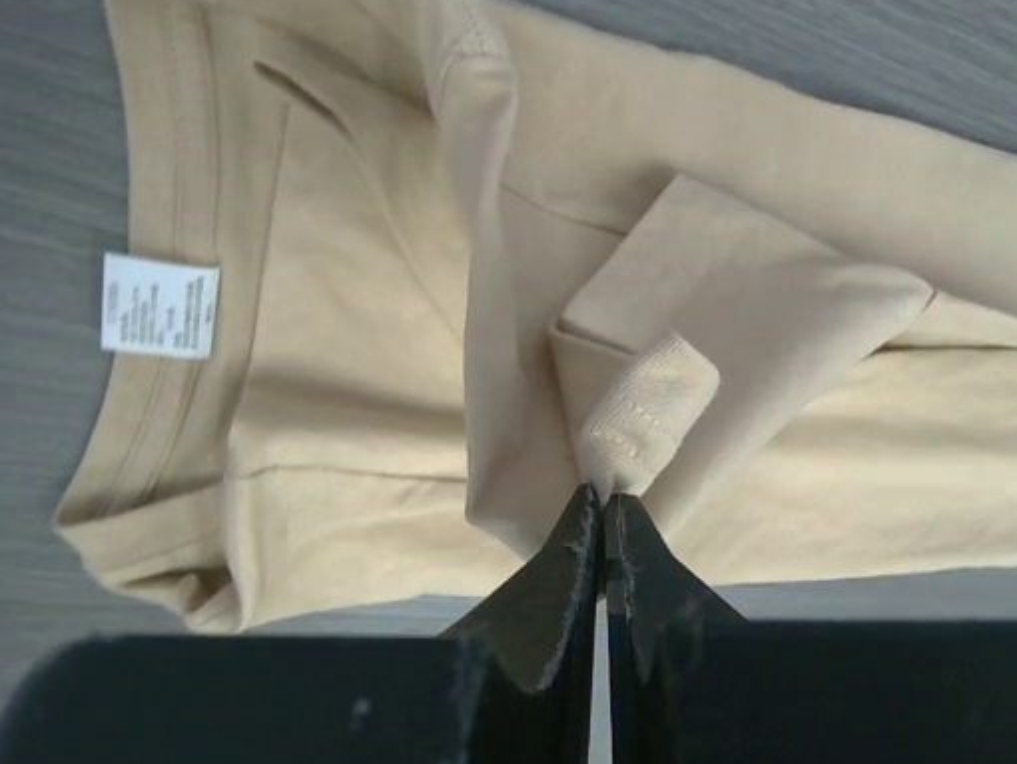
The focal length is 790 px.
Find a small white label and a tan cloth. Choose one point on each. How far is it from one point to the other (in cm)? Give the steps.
Small white label: at (158, 304), depth ≈ 24.4 cm
Tan cloth: at (643, 262), depth ≈ 29.1 cm
Offset in the image plane ≈ 15.5 cm
Depth offset = 29.1 − 24.4 = 4.7 cm
Straight-line distance = √(offset in the image plane² + depth offset²) = √(15.5² + 4.7²) = 16.2 cm
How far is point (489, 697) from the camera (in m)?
0.036
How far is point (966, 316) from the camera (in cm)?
35.5
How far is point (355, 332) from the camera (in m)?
0.272
